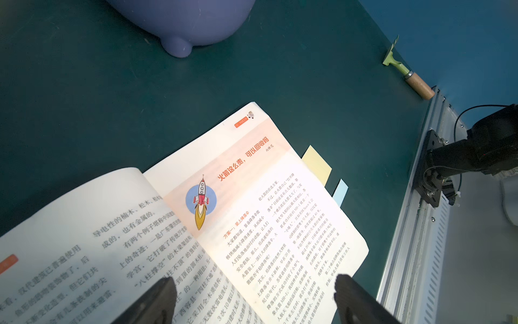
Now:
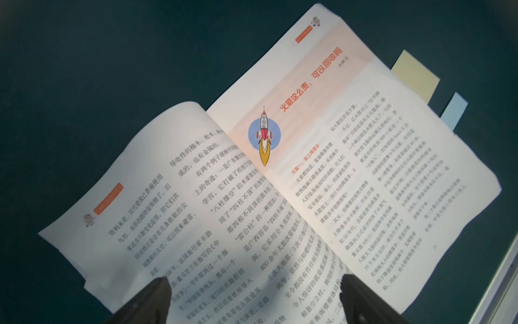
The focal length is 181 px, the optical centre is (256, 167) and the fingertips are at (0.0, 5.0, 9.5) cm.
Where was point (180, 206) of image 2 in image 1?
[97, 282]
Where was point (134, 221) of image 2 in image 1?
[25, 303]
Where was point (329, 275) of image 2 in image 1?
out of view
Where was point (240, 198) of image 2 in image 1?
[170, 269]
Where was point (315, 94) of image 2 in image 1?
[247, 169]
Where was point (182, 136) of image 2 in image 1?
[113, 204]
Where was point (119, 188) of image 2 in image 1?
[10, 261]
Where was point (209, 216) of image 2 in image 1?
[132, 291]
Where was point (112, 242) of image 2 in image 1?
out of view
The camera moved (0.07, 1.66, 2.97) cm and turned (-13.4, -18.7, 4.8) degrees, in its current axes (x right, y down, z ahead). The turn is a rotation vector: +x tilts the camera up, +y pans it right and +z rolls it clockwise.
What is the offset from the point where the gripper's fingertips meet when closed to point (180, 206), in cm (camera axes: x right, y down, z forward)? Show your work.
Same point in image 1: (97, 282)
Lens distortion: small, but non-square pixels can throw off triangulation
Depth by eye ≈ 13.7 cm
Right of the camera ≈ -5.7 cm
Down from the camera ≈ 2.8 cm
From the fingertips = (right, down, depth) − fingertips = (-5.7, 2.8, 13.7) − (0.0, 5.0, 9.5) = (-5.7, -2.2, 4.2) cm
If I closed now, would that point be between the fingertips? no
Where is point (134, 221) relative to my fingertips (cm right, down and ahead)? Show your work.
Same point in image 1: (25, 303)
Lens distortion: small, but non-square pixels can throw off triangulation
Depth by eye ≈ 14.4 cm
Right of the camera ≈ -9.7 cm
Down from the camera ≈ 4.1 cm
From the fingertips = (right, down, depth) − fingertips = (-9.7, 4.1, 14.4) − (0.0, 5.0, 9.5) = (-9.7, -0.9, 4.9) cm
If I closed now, would that point be between the fingertips? no
